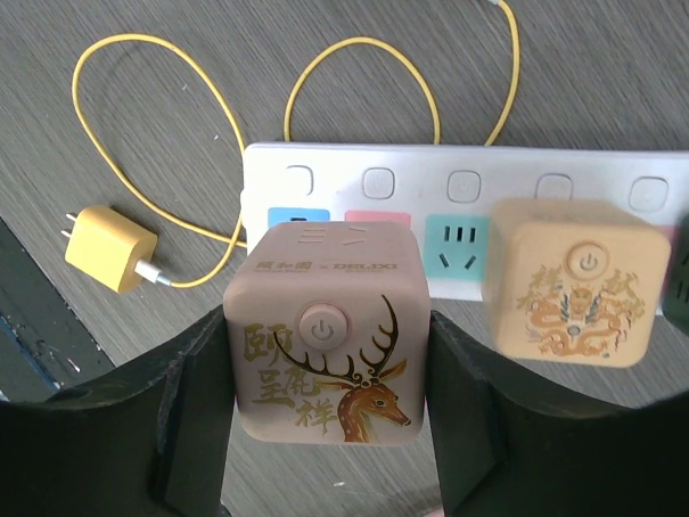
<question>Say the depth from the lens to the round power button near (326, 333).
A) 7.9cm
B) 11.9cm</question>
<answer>B</answer>
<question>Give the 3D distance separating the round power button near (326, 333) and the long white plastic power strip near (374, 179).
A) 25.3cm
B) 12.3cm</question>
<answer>B</answer>
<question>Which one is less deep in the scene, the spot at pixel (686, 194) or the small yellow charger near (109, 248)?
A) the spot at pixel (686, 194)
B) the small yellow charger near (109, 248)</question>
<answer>A</answer>
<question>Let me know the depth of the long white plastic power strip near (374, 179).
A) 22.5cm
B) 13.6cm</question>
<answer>A</answer>
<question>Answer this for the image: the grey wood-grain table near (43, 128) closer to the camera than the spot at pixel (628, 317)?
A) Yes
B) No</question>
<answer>B</answer>
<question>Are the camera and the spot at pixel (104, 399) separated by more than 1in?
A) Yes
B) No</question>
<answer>A</answer>
